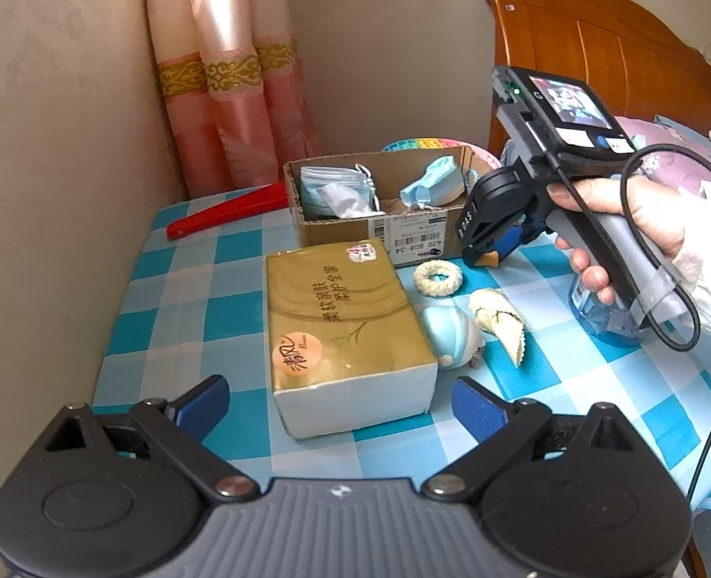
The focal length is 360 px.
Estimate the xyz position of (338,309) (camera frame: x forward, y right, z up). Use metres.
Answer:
(0.228, -0.011, -0.013)

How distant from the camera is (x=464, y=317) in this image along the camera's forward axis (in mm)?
244

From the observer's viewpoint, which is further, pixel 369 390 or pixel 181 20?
pixel 181 20

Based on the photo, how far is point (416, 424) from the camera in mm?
230

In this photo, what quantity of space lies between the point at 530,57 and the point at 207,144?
101.2 centimetres

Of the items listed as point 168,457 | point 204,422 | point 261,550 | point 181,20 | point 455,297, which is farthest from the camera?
point 181,20

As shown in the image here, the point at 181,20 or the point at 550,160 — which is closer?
the point at 550,160

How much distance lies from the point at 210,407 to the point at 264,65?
606 mm

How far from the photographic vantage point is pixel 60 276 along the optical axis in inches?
9.04

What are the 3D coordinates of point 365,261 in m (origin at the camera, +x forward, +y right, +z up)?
(0.264, 0.007, 0.020)

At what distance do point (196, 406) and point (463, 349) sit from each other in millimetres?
183

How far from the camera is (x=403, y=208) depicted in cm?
42.5

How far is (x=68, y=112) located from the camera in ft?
0.773

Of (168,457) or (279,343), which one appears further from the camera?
(279,343)

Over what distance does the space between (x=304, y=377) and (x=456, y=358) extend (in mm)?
108

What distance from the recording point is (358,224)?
0.305m

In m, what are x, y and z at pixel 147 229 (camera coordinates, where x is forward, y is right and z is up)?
(0.437, -0.287, 0.084)

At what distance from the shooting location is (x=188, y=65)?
1.542 feet

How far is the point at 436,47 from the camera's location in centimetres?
99.4

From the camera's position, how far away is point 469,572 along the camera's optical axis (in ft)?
0.127

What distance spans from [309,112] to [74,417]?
1.140 metres

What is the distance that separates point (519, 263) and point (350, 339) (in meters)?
0.236

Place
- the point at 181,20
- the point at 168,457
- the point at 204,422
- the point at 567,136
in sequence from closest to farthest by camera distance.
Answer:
1. the point at 168,457
2. the point at 204,422
3. the point at 567,136
4. the point at 181,20
